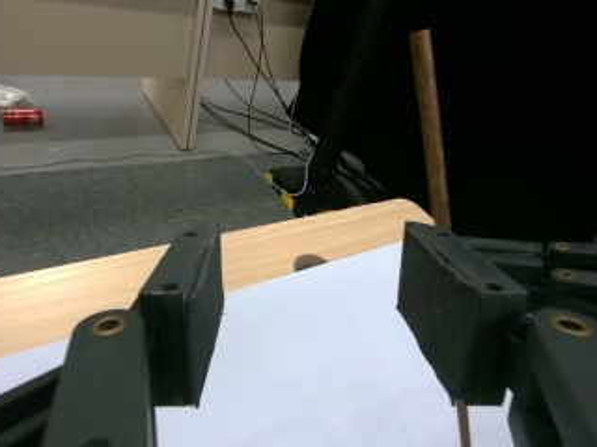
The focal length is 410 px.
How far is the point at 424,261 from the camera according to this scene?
0.092m

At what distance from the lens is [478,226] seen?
4.221 ft

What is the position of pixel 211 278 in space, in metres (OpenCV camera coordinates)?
(-0.019, 0.012, 0.087)

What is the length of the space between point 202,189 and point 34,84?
107.8 centimetres

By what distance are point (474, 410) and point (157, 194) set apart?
4.493ft

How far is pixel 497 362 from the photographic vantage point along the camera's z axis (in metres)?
0.076

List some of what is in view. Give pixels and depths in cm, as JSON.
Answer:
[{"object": "chopstick", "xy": [428, 120], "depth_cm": 16.6}]

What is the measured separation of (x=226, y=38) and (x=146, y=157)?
0.586 metres

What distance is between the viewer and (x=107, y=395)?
0.168 feet

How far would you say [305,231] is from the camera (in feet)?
1.710

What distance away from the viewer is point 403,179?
4.866 feet

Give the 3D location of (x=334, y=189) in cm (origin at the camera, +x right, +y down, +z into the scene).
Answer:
(16.2, -15.6, 183.5)

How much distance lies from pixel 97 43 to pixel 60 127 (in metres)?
0.523

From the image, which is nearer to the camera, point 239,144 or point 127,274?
point 127,274

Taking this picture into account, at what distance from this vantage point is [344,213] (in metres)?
0.577

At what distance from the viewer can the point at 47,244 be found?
1188 mm

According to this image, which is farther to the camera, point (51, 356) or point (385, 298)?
point (385, 298)

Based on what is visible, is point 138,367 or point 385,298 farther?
point 385,298
